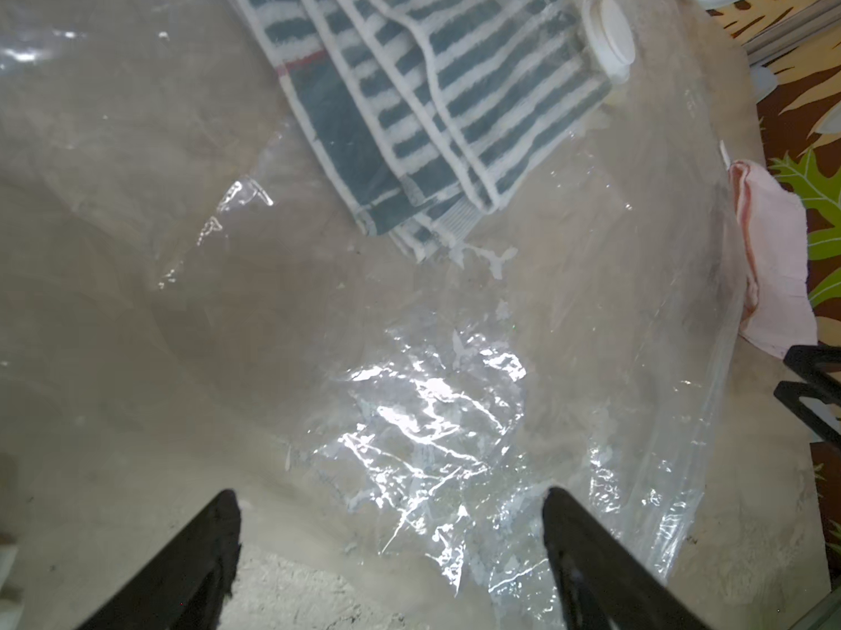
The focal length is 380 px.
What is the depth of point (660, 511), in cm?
30.4
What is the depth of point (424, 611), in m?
0.193
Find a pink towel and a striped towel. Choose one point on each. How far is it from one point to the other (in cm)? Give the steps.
Pink towel: at (771, 216), depth ≈ 43.7 cm
Striped towel: at (440, 77), depth ≈ 20.1 cm
Difference in the image plane ≈ 41.5 cm
Depth difference = 43.7 - 20.1 = 23.6 cm
Straight-line distance = sqrt(difference in the image plane^2 + depth difference^2) = sqrt(41.5^2 + 23.6^2) = 47.7 cm
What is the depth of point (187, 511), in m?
0.149
